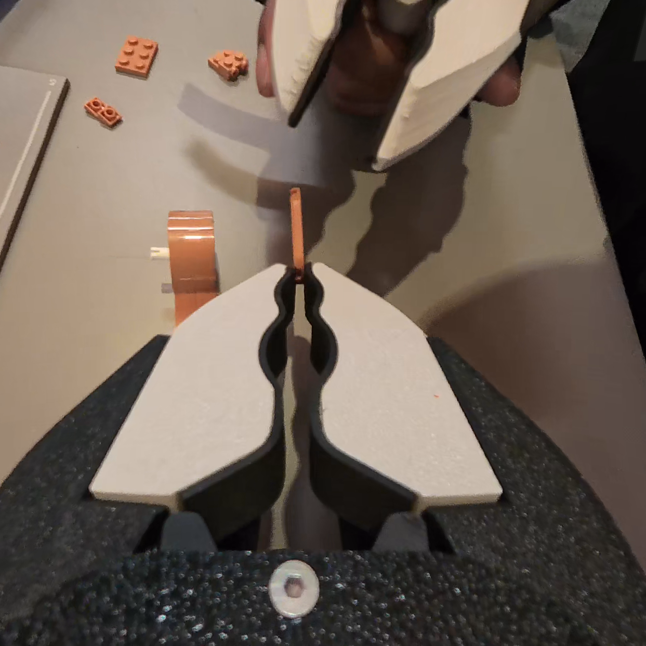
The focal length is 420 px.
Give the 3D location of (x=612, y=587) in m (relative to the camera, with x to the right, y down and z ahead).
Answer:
(0.036, 0.033, 0.057)

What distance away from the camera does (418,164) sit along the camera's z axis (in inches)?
9.12

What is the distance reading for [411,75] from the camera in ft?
0.360

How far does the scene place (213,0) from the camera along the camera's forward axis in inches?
9.46

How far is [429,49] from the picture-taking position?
0.112 metres

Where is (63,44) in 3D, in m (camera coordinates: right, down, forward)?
(-0.138, -0.148, 0.205)

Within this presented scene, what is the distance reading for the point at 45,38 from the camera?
0.204 metres

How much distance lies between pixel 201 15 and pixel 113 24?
0.164 feet

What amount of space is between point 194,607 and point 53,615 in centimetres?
1.5

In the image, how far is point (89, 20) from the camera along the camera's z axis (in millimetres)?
214

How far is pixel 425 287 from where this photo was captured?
205 mm

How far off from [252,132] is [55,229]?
10.7 cm

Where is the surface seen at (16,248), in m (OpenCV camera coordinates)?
(-0.129, -0.032, 0.166)

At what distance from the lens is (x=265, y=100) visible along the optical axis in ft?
0.730

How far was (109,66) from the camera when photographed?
0.207m
